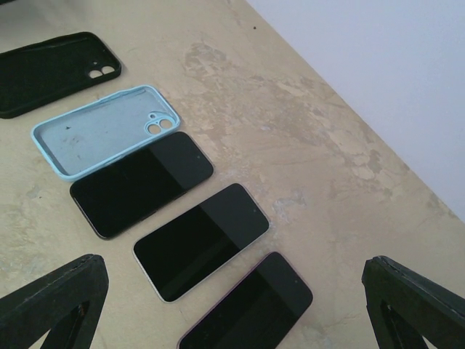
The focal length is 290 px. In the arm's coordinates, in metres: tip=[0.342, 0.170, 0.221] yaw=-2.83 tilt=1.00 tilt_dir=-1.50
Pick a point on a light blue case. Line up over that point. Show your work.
Light blue case: at (86, 138)
Where the gripper would land: (157, 306)
Error right in the picture ≈ -0.101 m
Error up in the picture ≈ 0.166 m
Picture right, in the arm's axes = (cos(yaw), sin(yaw)) = (cos(-2.83), sin(-2.83)) = (-0.952, -0.307)
Picture up, in the arm's axes = (-sin(yaw), cos(yaw)) = (0.307, -0.952)
Move = error right * picture right + error up * picture up = -0.101 * (-0.952, -0.307) + 0.166 * (0.307, -0.952) = (0.147, -0.127) m
Target = tip + move = (0.342, 0.170) + (0.147, -0.127) = (0.489, 0.043) m
Length of the move = sqrt(0.147^2 + (-0.127)^2) = 0.194 m
Lined up before moving (within 0.02 m)? 0.194 >= 0.02, so no
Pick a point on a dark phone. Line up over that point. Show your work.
Dark phone: at (178, 254)
Where the gripper would land: (157, 306)
Error right in the picture ≈ 0.014 m
Error up in the picture ≈ 0.048 m
Picture right, in the arm's axes = (cos(yaw), sin(yaw)) = (cos(-2.83), sin(-2.83)) = (-0.952, -0.307)
Picture up, in the arm's axes = (-sin(yaw), cos(yaw)) = (0.307, -0.952)
Move = error right * picture right + error up * picture up = 0.014 * (-0.952, -0.307) + 0.048 * (0.307, -0.952) = (0.001, -0.050) m
Target = tip + move = (0.342, 0.170) + (0.001, -0.050) = (0.343, 0.120) m
Length of the move = sqrt(0.001^2 + (-0.050)^2) = 0.050 m
Lined up before moving (within 0.02 m)? 0.050 >= 0.02, so no
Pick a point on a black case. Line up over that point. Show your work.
Black case: at (41, 73)
Where the gripper would land: (157, 306)
Error right in the picture ≈ -0.169 m
Error up in the picture ≈ 0.242 m
Picture right, in the arm's axes = (cos(yaw), sin(yaw)) = (cos(-2.83), sin(-2.83)) = (-0.952, -0.307)
Picture up, in the arm's axes = (-sin(yaw), cos(yaw)) = (0.307, -0.952)
Move = error right * picture right + error up * picture up = -0.169 * (-0.952, -0.307) + 0.242 * (0.307, -0.952) = (0.235, -0.179) m
Target = tip + move = (0.342, 0.170) + (0.235, -0.179) = (0.577, -0.009) m
Length of the move = sqrt(0.235^2 + (-0.179)^2) = 0.295 m
Lined up before moving (within 0.02 m)? 0.295 >= 0.02, so no
